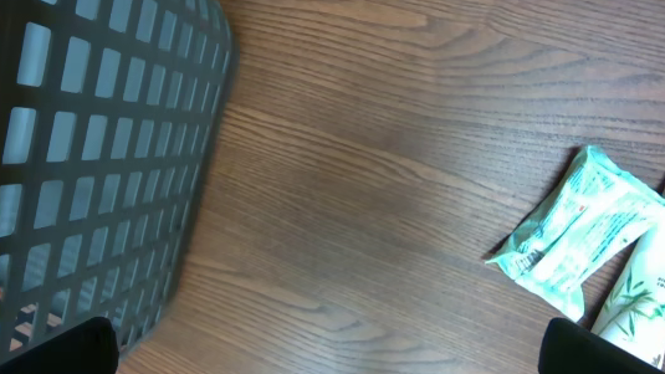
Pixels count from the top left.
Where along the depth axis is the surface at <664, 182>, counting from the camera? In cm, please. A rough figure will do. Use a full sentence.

The camera sees the surface at <664, 182> at a depth of 33 cm.

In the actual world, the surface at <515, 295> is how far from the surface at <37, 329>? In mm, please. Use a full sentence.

The actual distance between the surface at <515, 295> and the surface at <37, 329> is close to 357 mm.

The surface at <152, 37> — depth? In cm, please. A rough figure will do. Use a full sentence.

The surface at <152, 37> lies at roughly 24 cm from the camera.

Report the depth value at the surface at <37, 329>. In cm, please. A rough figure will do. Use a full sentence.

From the lens, the surface at <37, 329> is about 22 cm away.

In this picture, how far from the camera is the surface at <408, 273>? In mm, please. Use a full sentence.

From the lens, the surface at <408, 273> is about 377 mm away.

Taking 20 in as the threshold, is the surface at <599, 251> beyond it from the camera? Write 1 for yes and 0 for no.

0

